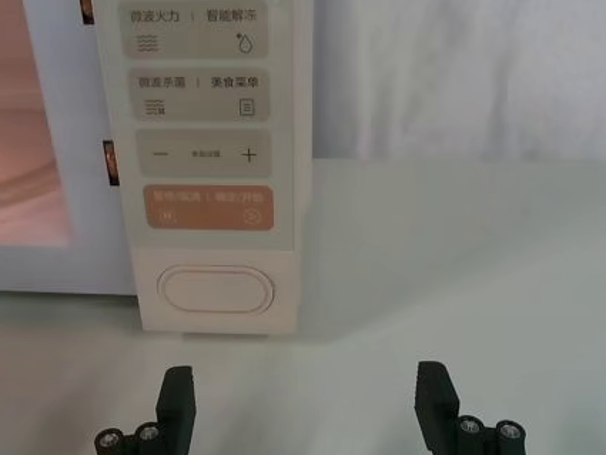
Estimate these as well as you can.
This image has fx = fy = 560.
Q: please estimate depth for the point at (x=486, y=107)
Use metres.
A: 0.569
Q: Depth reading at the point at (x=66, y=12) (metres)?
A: 0.211
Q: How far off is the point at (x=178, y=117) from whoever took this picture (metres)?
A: 0.232
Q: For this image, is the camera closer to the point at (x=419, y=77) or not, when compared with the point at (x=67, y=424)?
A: no
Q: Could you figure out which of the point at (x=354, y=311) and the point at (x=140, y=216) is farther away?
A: point at (x=354, y=311)
